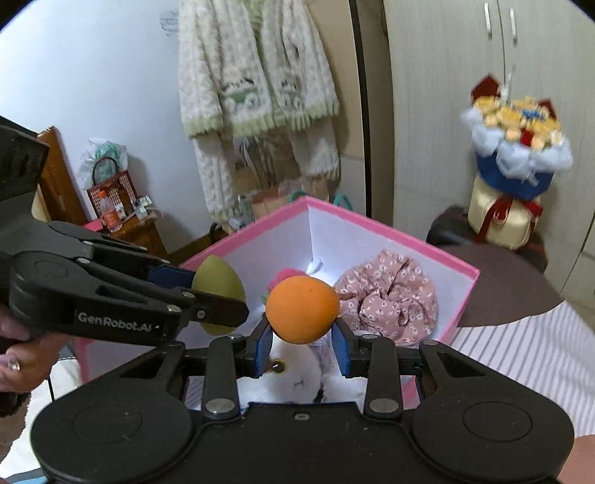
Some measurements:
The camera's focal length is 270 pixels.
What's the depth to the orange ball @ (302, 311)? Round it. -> 13 centimetres
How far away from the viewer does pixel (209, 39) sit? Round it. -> 60 centimetres
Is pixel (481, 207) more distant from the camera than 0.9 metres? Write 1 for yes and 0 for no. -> 0
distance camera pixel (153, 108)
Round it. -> 107 centimetres
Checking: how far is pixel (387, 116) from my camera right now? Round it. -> 87 centimetres
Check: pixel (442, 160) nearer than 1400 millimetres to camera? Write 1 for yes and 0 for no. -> 1
